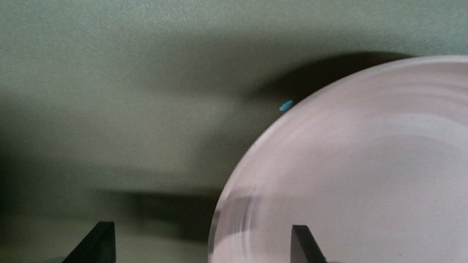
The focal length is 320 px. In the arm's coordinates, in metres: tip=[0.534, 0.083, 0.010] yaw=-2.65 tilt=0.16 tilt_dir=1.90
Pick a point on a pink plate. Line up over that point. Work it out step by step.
Pink plate: pixel (374, 164)
Spot straight below the gripper: (204, 233)
Gap right in the image ≈ 0.084 m
Gap up in the image ≈ 0.041 m
Image right, in the arm's axes = (cos(yaw), sin(yaw)) = (cos(-2.65), sin(-2.65)) = (-0.882, -0.472)
Image up, in the arm's axes = (-sin(yaw), cos(yaw)) = (0.472, -0.882)
Move = gap right × image right + gap up × image up = 0.084 × (-0.882, -0.472) + 0.041 × (0.472, -0.882) = (-0.055, -0.076) m
Target = tip + move = (0.534, 0.083) + (-0.055, -0.076) = (0.479, 0.007) m
Distance to move = √((-0.055)² + (-0.076)²) = 0.094 m
Lined up before the move (within 0.02 m)? 0.094 ≥ 0.02, so no
